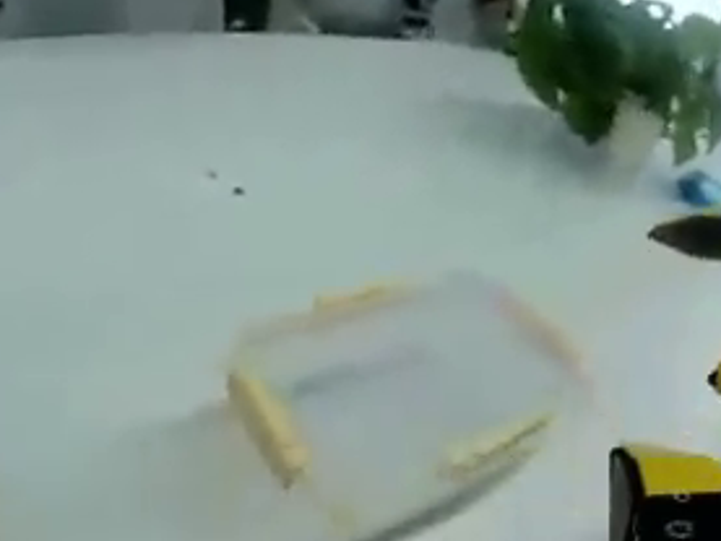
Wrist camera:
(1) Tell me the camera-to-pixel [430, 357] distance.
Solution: 37.2 cm
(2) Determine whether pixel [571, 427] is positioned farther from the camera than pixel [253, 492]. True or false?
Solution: true
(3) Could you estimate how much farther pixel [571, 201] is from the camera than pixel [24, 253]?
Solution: 29.2 cm
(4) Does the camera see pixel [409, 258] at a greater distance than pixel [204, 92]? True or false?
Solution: false
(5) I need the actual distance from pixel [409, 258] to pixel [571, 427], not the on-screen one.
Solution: 19.8 cm
